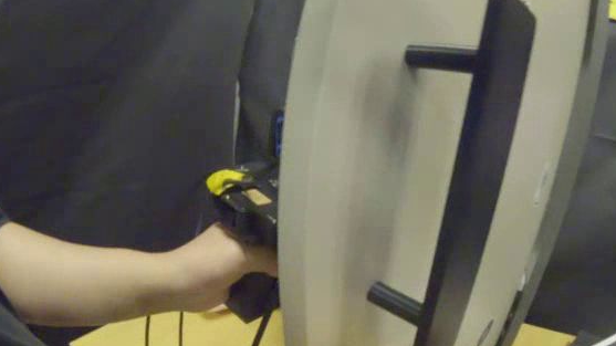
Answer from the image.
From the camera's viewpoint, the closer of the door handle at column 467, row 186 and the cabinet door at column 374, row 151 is the door handle.
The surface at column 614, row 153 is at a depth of 579 mm.
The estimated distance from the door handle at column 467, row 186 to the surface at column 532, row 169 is 185 mm.
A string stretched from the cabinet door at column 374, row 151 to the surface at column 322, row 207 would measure 29 mm.
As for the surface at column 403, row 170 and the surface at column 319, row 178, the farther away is the surface at column 403, row 170.
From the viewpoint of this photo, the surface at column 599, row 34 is 247 mm away.
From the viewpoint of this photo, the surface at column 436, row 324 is 116 mm away.
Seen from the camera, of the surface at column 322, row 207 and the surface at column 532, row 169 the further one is the surface at column 532, row 169.
